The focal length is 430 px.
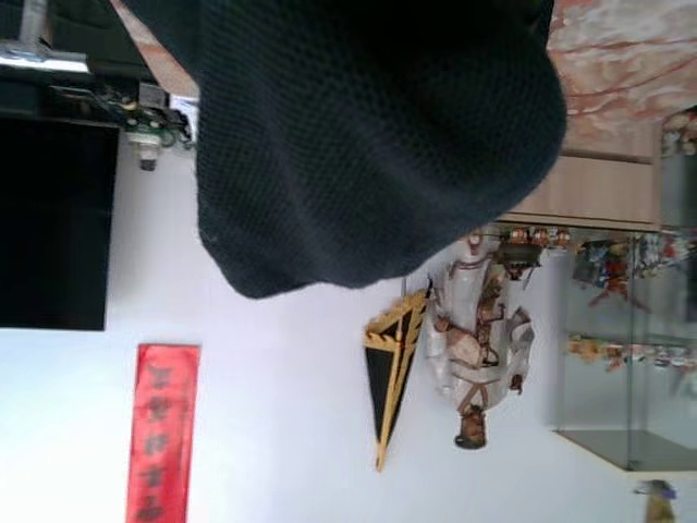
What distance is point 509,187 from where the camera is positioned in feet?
0.260

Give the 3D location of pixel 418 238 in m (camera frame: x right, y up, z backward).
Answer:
(0.014, 0.007, -0.089)

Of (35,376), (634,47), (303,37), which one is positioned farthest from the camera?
(35,376)

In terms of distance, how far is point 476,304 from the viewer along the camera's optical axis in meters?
1.432

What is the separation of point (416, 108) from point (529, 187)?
0.088ft

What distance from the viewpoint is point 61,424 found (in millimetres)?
1379

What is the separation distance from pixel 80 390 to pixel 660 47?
164.7 centimetres

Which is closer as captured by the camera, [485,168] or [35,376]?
[485,168]

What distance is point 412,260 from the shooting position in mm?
94

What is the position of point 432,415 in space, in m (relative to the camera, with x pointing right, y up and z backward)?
(0.303, -0.525, -1.575)

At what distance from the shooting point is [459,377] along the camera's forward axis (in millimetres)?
1500

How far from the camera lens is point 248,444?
147.2 centimetres

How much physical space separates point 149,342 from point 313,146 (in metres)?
1.514

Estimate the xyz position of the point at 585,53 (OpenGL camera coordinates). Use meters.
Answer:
(0.292, 0.269, -0.533)

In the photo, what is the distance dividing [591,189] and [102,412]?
156.9 centimetres

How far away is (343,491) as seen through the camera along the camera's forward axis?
1.522 metres

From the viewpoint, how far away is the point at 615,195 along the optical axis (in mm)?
1042

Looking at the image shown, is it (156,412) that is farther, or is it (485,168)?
(156,412)

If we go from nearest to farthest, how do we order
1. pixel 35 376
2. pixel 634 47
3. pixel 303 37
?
pixel 303 37, pixel 634 47, pixel 35 376

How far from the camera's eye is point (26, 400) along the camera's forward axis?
1364mm

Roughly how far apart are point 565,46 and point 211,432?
1.432 m

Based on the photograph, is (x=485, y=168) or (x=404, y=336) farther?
(x=404, y=336)
